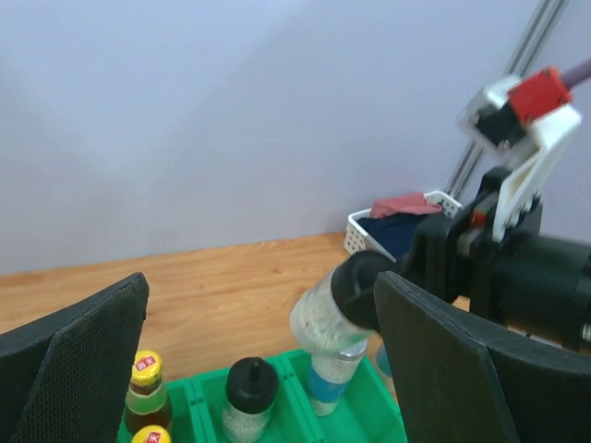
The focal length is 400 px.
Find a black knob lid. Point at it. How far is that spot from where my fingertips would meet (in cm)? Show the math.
Where the fingertips would meet: at (263, 275), depth ≈ 14.9 cm
Black knob lid: at (251, 382), depth ≈ 46.6 cm
Ahead = object depth - fingertip depth = 46.6 - 14.9 = 31.7 cm
Right of the fingertips ≈ -1.6 cm
Down from the fingertips ≈ 16.6 cm
Total distance = √(ahead² + right² + down²) = √(31.7² + (-1.6)² + 16.6²) = 35.8 cm
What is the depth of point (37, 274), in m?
0.689
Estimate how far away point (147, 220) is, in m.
0.711
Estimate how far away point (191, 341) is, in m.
0.632
